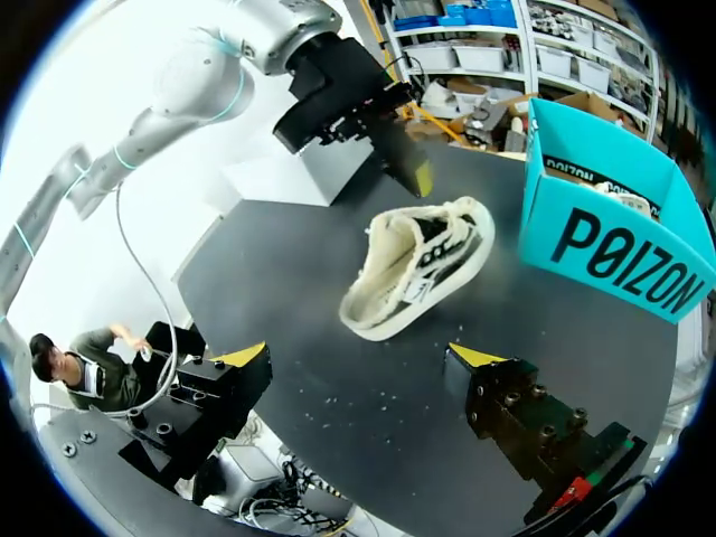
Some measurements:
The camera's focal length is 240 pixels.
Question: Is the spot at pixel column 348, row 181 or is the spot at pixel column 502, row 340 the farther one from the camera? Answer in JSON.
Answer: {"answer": "spot at pixel column 348, row 181"}

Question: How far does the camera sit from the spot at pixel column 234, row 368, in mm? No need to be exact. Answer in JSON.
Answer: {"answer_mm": 72}

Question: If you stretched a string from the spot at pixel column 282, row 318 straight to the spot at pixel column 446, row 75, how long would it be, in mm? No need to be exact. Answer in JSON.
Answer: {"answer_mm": 2685}

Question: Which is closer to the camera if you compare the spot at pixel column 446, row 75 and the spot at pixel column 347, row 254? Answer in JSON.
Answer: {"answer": "spot at pixel column 347, row 254"}

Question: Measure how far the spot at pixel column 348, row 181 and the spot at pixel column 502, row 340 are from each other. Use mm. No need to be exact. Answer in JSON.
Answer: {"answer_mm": 460}

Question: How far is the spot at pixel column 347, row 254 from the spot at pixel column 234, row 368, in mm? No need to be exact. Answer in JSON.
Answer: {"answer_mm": 343}

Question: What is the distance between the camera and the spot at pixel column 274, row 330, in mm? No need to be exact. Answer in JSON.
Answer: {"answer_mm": 370}

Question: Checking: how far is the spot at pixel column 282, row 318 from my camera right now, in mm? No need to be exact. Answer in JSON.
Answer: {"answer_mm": 378}

